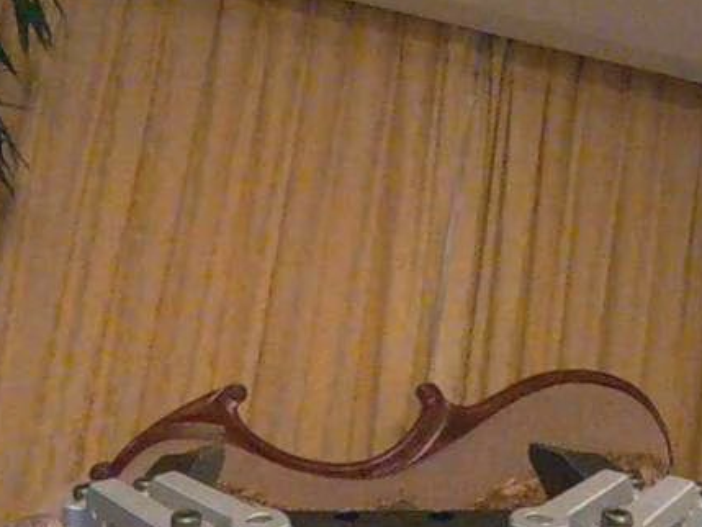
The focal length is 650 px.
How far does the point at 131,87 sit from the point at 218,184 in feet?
1.50

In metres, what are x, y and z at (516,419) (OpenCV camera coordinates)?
(0.489, 0.463, 1.881)

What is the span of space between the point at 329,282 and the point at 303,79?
765 mm

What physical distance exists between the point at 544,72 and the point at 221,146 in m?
1.32

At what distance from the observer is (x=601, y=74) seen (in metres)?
2.69

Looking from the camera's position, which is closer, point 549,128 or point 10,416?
point 10,416

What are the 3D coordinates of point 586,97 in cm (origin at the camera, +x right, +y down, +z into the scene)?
(96.0, -67.5, 267.0)

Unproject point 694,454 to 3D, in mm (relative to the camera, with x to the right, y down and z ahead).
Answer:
(1404, 779, 2578)

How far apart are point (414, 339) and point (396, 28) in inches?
47.12

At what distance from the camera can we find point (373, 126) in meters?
2.48

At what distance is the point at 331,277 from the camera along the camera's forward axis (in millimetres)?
2388

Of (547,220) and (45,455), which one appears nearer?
(45,455)

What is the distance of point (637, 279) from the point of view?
2617 millimetres

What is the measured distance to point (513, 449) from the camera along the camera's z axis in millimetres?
1822

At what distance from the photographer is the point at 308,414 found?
233.4 centimetres

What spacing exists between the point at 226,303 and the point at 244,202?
0.38 metres

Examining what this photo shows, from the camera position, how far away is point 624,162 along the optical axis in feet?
8.75

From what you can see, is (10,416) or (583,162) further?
(583,162)

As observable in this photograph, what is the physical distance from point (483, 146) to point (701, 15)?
2.695 ft

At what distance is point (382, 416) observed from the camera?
7.721 feet

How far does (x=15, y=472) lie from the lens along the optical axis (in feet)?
7.00
